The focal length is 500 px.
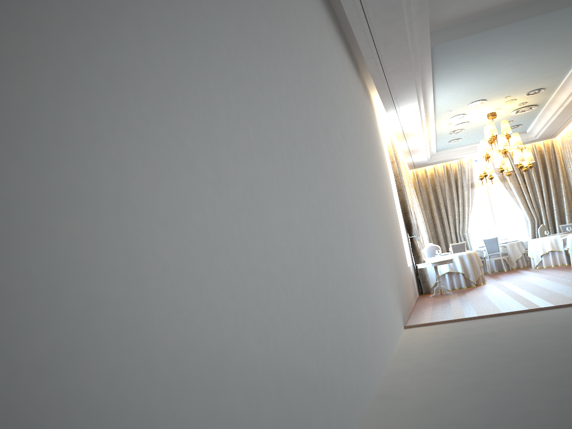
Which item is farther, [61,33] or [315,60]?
[315,60]

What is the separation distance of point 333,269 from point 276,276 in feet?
4.15

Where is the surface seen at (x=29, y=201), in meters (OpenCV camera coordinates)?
(-0.51, -0.03, 0.98)

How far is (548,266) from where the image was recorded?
13888 millimetres

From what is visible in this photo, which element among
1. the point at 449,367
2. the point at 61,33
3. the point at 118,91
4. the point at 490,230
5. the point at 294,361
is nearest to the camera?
the point at 61,33

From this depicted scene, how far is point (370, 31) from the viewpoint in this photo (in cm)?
672

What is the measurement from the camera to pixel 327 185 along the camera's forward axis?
12.9ft

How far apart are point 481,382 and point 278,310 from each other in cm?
235

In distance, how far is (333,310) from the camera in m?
3.25

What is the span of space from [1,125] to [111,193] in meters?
0.33

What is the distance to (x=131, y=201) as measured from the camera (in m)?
1.31

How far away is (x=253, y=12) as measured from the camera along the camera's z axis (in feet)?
9.35

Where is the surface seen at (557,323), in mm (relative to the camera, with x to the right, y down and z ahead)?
(3082, 1239, 5618)

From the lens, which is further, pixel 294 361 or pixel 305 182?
pixel 305 182

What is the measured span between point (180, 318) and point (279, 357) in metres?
0.81

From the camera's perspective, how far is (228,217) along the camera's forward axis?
75.1 inches

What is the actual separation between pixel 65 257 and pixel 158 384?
0.43m

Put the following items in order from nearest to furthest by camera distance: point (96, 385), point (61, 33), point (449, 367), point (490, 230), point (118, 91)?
point (96, 385), point (61, 33), point (118, 91), point (449, 367), point (490, 230)

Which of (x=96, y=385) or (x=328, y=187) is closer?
(x=96, y=385)

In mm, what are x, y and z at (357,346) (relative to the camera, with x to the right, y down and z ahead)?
(538, 998, 3742)

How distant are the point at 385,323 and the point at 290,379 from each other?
345cm

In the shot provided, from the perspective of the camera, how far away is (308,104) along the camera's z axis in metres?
3.85

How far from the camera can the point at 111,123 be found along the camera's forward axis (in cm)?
130
